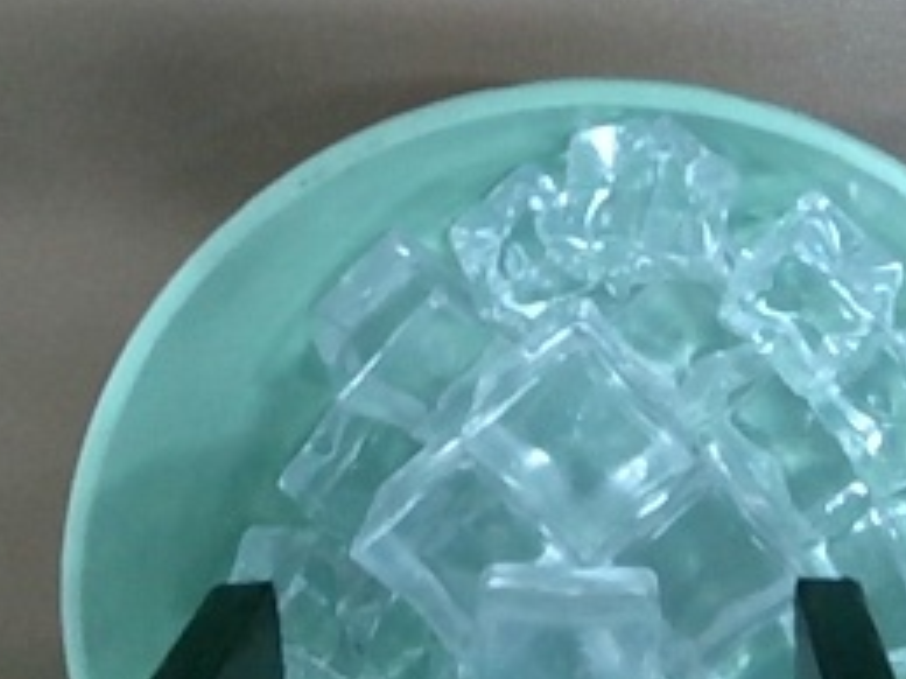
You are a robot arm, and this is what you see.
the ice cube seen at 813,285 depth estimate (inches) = 7.3
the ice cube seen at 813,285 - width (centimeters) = 2.1
